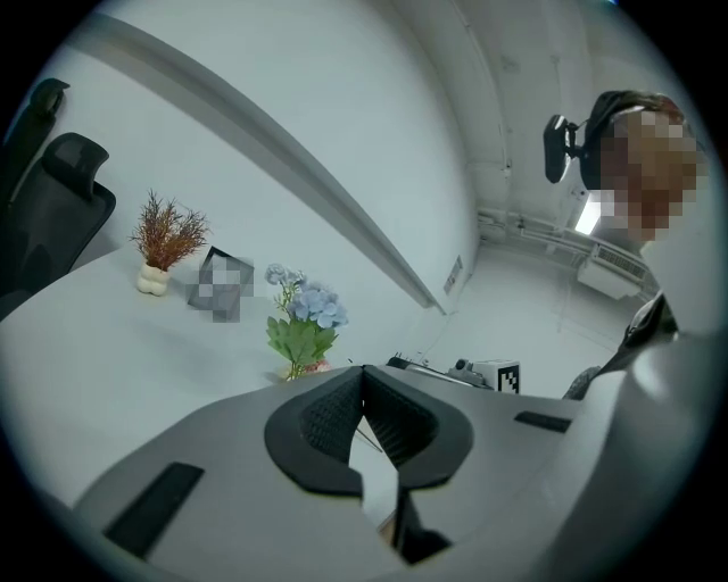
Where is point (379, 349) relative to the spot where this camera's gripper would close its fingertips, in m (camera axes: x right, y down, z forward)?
(0.190, 0.681, 1.809)

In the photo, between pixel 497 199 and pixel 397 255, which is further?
pixel 497 199

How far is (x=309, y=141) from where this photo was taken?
609 millimetres

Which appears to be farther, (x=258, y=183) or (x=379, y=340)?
(x=379, y=340)

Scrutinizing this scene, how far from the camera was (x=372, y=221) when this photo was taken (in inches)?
40.29

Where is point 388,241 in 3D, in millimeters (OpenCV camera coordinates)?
(188, -325, 1204)

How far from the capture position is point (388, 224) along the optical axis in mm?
1108

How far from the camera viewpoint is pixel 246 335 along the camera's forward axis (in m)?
0.48

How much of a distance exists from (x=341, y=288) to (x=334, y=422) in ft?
3.83

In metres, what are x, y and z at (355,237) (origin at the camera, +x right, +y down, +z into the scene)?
(-0.047, -0.343, 1.157)

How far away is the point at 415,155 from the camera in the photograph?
1037 mm

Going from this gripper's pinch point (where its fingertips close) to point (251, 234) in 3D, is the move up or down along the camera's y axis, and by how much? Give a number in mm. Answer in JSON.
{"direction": "up", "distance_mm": 307}

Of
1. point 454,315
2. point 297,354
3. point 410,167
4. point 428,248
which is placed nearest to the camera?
point 297,354

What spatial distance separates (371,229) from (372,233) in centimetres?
6.7

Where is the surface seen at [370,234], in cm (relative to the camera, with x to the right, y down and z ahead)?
(5.8, -37.8, 121.7)

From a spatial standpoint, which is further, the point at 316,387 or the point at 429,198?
the point at 429,198

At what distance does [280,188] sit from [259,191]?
0.10 m

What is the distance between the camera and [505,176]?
134.0 cm

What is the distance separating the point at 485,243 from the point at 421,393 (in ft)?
11.76

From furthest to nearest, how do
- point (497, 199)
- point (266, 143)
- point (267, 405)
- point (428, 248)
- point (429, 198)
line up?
point (497, 199), point (428, 248), point (429, 198), point (266, 143), point (267, 405)

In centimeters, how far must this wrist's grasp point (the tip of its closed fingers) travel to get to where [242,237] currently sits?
88.2

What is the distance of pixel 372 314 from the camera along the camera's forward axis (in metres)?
1.59

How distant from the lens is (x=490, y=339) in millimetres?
2181

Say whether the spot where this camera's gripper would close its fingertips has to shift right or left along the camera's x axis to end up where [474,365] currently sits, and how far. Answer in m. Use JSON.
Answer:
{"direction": "right", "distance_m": 0.165}

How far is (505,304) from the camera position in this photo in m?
2.23

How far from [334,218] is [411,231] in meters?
0.63

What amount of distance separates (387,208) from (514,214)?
2.16 metres
